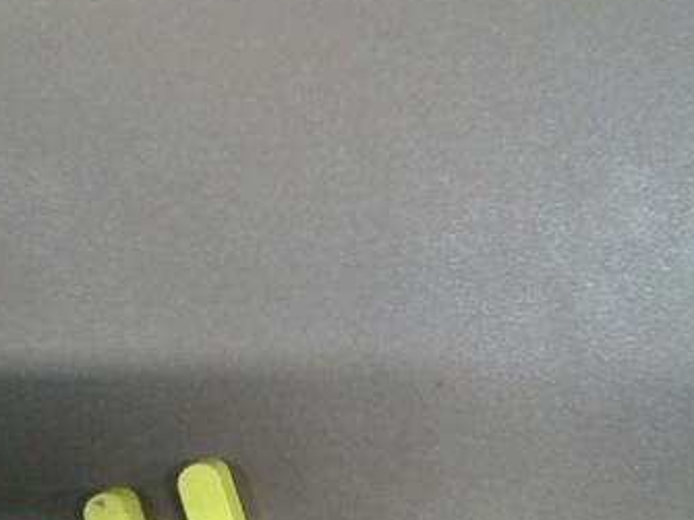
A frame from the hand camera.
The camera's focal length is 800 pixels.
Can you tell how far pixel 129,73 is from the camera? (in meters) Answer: Looks like 0.174 meters.
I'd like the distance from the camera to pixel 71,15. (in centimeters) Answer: I'd say 17.6 centimeters.
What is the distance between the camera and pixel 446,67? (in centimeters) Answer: It's roughly 17.1 centimeters from the lens.
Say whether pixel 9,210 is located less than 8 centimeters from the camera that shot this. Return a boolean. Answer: False
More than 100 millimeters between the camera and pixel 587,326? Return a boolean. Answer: True
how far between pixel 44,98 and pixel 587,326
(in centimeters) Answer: roughly 12.5 centimeters
